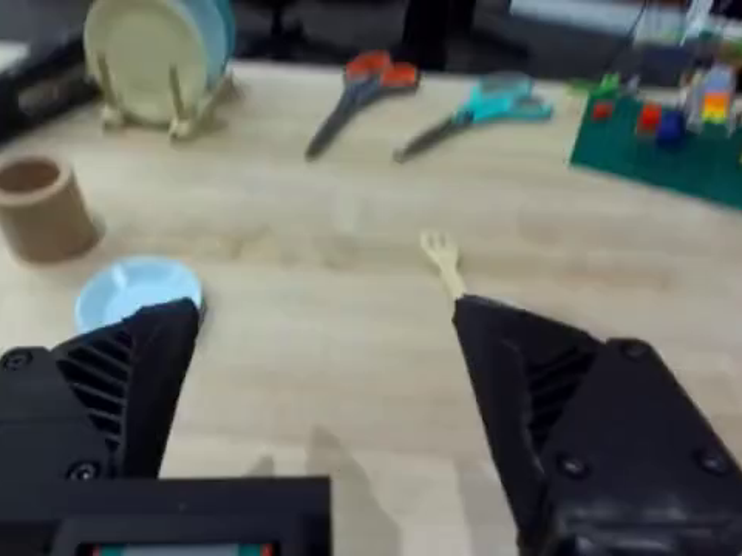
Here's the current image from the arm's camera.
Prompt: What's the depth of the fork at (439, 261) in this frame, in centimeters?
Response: Approx. 41.1 centimeters.

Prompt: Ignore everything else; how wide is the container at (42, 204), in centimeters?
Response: Approx. 5.4 centimeters.

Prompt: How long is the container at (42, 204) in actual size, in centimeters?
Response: Approx. 7.8 centimeters.

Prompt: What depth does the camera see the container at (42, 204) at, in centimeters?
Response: Approx. 36.8 centimeters.

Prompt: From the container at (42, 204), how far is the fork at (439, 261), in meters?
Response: Approx. 0.273 meters.

